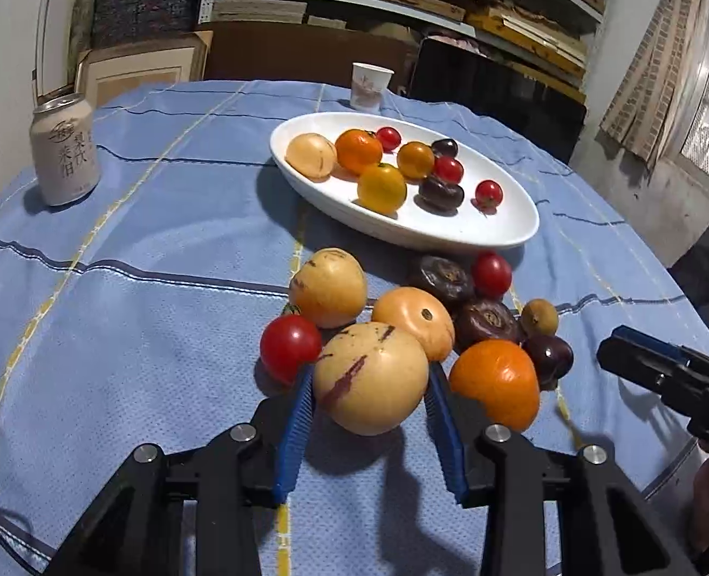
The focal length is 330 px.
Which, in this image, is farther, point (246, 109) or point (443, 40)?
point (443, 40)

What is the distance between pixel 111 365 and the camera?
128 millimetres

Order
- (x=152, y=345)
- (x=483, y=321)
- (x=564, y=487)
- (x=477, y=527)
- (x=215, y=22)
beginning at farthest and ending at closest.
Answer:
(x=215, y=22), (x=483, y=321), (x=152, y=345), (x=477, y=527), (x=564, y=487)

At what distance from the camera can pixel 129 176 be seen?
0.249 meters

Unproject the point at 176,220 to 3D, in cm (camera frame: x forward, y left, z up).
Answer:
(21.6, 13.1, 4.9)

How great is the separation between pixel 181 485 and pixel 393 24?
163.6cm

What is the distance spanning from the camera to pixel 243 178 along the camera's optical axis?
275 millimetres

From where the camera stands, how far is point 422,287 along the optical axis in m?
0.191

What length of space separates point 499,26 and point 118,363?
5.559ft

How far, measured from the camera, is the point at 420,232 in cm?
19.3

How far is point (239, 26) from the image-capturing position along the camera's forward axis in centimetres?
97.7

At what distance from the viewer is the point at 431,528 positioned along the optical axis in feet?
0.347

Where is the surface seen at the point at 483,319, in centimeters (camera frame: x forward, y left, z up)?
(17.5, -7.2, -1.8)

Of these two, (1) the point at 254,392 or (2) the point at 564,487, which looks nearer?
(2) the point at 564,487

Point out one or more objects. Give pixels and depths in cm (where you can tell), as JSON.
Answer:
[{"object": "paper cup", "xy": [370, 87], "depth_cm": 49.8}, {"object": "white oval dish", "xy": [504, 236]}, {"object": "red tomato", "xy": [291, 346], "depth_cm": 13.2}]

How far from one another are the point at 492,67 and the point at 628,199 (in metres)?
0.926

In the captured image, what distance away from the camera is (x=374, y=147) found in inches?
10.75

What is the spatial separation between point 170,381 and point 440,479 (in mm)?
129
